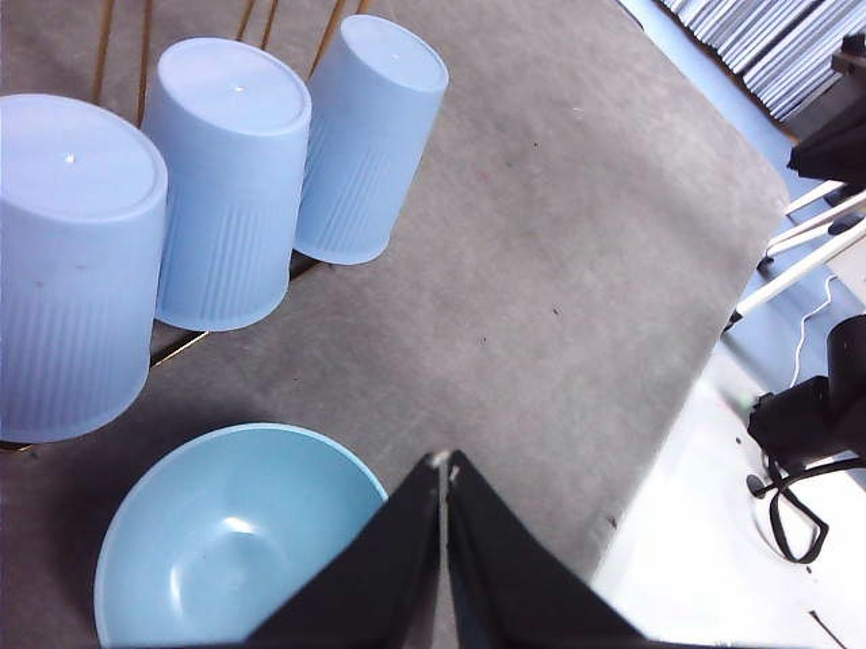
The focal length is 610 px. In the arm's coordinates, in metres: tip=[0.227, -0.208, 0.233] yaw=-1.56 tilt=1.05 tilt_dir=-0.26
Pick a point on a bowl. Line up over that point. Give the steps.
Bowl: pixel (236, 519)
Going straight down, the gripper lands at: (252, 647)
Offset right in the image ≈ -0.019 m
Offset up in the image ≈ 0.051 m
Image right, in the arm's axes = (cos(yaw), sin(yaw)) = (cos(-1.56), sin(-1.56)) = (0.011, -1.000)
Image up, in the arm's axes = (-sin(yaw), cos(yaw)) = (1.000, 0.011)
Move = offset right × image right + offset up × image up = -0.019 × (0.011, -1.000) + 0.051 × (1.000, 0.011) = (0.051, 0.020) m
Goal = tip + move = (0.227, -0.208) + (0.051, 0.020) = (0.278, -0.188) m
Distance to move = √(0.051² + 0.020²) = 0.055 m
Lined up already (within 0.02 m)? 0.055 ≥ 0.02, so no
